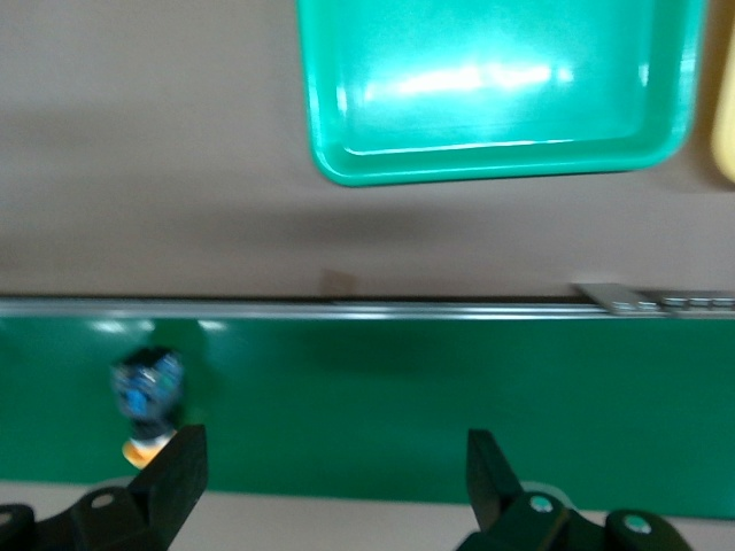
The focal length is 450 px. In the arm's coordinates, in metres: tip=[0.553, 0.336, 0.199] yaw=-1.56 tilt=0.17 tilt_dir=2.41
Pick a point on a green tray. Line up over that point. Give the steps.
Green tray: pixel (457, 88)
Spot straight below the gripper: (375, 319)
Gap right in the picture ~ 0.054 m
Gap up in the picture ~ 0.153 m
Picture right, in the arm's axes = (cos(yaw), sin(yaw)) = (cos(-1.56), sin(-1.56)) = (0.011, -1.000)
Picture up, in the arm's axes = (-sin(yaw), cos(yaw)) = (1.000, 0.011)
Move = gap right * picture right + gap up * picture up = 0.054 * (0.011, -1.000) + 0.153 * (1.000, 0.011) = (0.154, -0.052) m
Target = tip + move = (0.553, 0.336) + (0.154, -0.052) = (0.707, 0.284) m
Length of the move = sqrt(0.154**2 + (-0.052)**2) = 0.163 m
Lined up before moving (within 0.02 m)? 0.163 >= 0.02, so no
